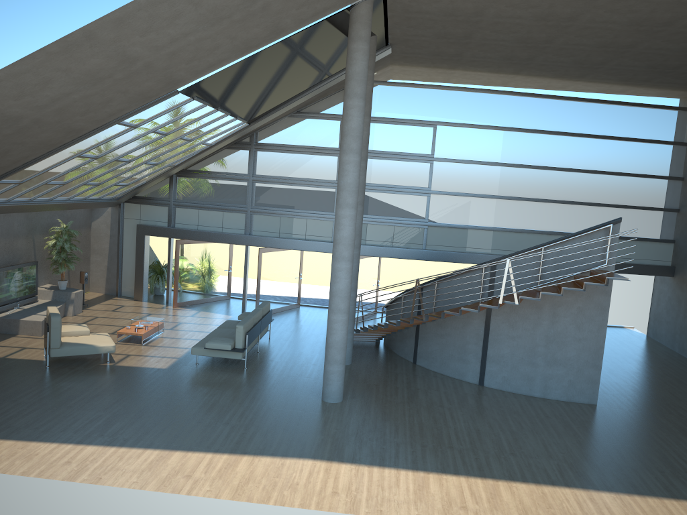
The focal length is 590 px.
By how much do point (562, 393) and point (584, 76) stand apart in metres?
8.53

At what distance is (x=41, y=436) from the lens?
8.41 metres

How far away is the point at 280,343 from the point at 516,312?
5591 mm

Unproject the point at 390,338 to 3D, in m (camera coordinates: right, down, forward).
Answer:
(1.14, 1.97, 14.51)

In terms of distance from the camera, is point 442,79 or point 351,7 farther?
point 442,79

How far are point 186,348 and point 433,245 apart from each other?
7.24 m

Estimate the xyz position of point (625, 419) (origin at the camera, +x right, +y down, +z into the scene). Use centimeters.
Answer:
(515, 296, 1086)

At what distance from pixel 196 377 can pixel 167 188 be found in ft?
25.5

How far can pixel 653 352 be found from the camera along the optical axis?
1614cm

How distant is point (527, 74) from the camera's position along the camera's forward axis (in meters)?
15.7

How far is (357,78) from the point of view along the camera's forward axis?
9915mm

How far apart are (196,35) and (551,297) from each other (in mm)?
7847

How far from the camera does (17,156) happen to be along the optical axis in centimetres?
996

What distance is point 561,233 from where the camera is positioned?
1670 cm

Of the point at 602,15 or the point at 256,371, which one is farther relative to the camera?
the point at 256,371

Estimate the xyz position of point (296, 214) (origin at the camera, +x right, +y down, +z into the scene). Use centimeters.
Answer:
(-132, -121, 1662)

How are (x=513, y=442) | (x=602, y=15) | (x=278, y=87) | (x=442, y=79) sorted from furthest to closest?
(x=442, y=79), (x=278, y=87), (x=602, y=15), (x=513, y=442)

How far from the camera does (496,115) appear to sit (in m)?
16.2

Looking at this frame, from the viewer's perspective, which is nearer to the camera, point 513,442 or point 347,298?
point 513,442

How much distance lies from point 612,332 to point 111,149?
49.4ft

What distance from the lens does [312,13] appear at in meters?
9.41

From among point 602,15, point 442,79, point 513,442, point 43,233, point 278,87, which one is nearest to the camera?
point 513,442

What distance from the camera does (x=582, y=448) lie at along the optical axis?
943cm
